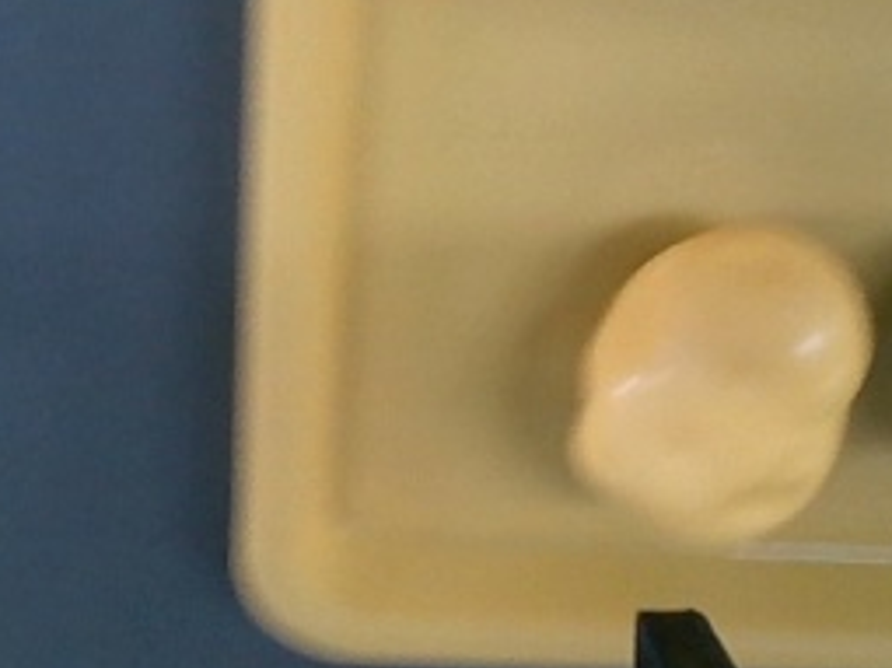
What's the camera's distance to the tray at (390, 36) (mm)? The camera is 357 mm from the tray at (390, 36).
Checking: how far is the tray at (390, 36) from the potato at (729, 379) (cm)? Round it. approx 12 cm
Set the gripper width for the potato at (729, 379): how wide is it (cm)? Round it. I'd put it at 7 cm.
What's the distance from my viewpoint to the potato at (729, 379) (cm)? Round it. Estimated at 35 cm.
